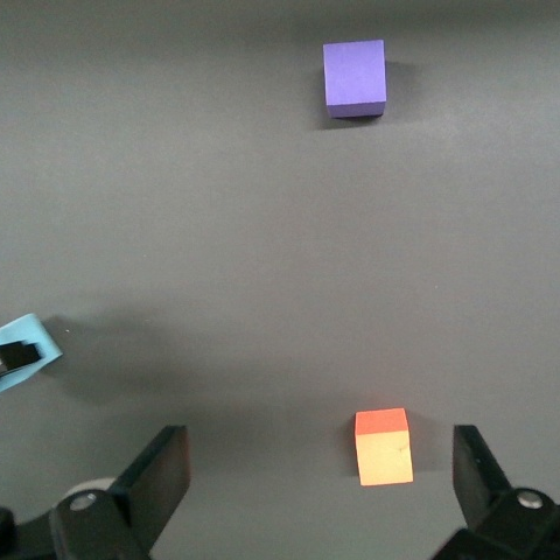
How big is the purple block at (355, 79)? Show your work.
Real size ≈ 7.2 cm
Opposite edges: (353, 42), (357, 115)
Size in pixels = √((357 − 353)² + (115 − 42)²) = 73 px
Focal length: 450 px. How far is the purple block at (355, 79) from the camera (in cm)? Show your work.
Distance = focal length × real size ÷ size in pixels = 450 × 7.2 ÷ 73 = 44.4 cm
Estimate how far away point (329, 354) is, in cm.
56.3
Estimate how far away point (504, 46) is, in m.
0.507
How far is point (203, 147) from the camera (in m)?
0.535
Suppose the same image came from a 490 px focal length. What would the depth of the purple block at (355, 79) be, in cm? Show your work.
Distance = focal length × real size ÷ size in pixels = 490 × 7.2 ÷ 73 = 48.3 cm
